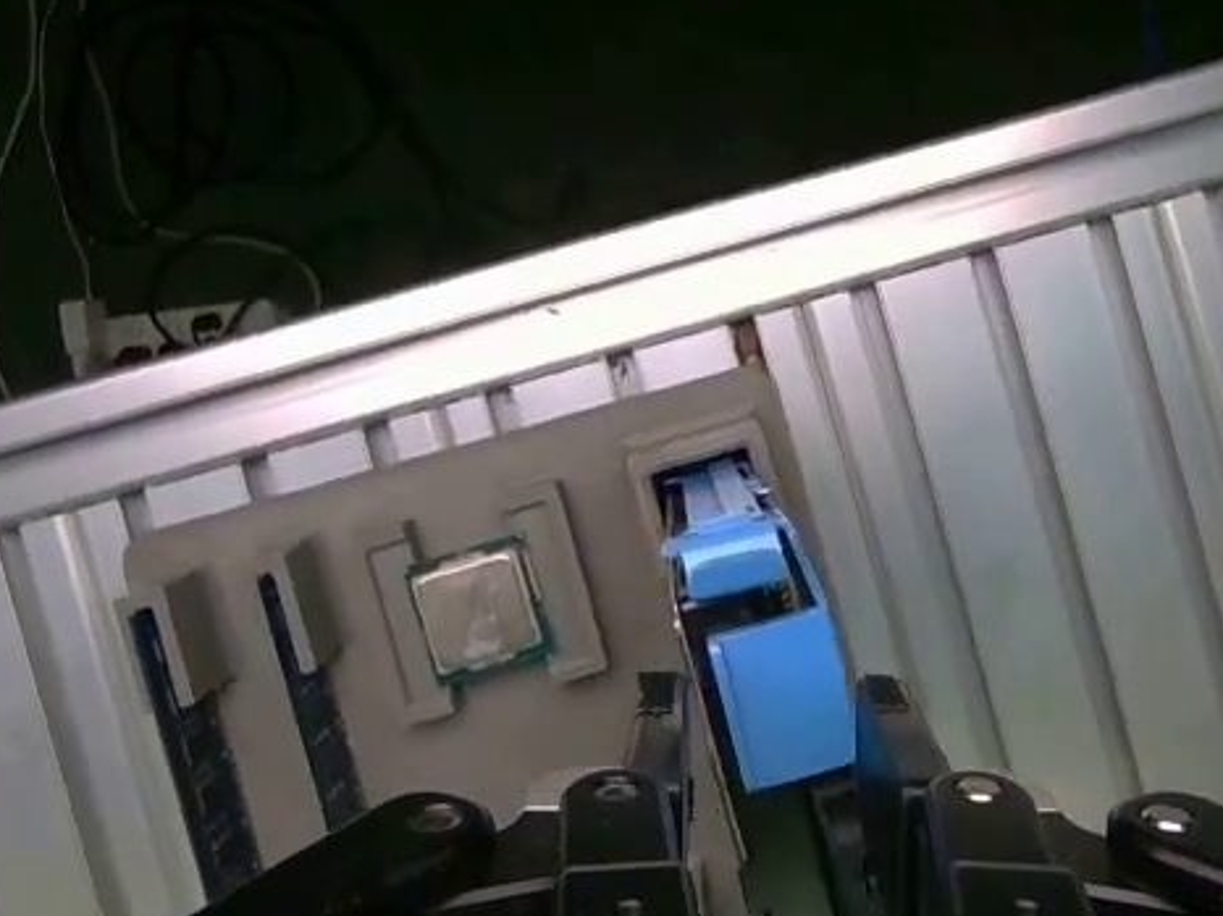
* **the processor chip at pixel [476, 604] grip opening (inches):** 1.3
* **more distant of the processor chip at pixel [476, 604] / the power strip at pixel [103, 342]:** power strip
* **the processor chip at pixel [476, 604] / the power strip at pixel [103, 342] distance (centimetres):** 102.6
